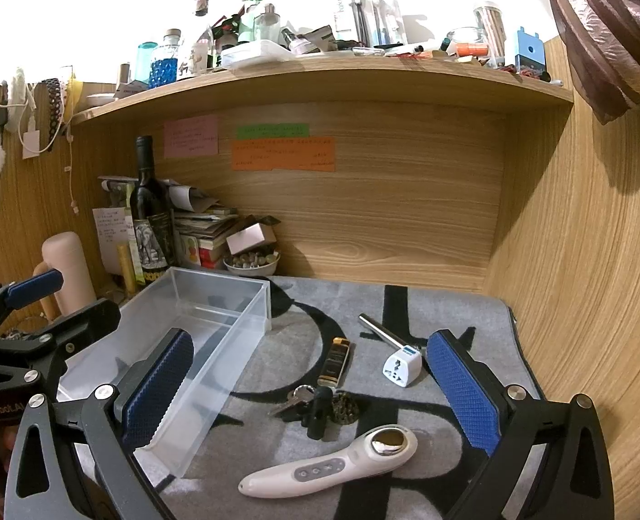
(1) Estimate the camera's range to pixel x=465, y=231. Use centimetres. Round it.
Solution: 48 cm.
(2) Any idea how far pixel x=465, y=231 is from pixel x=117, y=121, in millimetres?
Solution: 728 mm.
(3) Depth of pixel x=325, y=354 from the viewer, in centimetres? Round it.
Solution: 35 cm.
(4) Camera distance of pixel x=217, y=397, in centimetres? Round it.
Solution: 25 cm.
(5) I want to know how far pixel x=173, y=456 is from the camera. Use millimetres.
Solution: 163 mm.
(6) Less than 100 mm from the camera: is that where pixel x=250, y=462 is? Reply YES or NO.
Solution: NO.
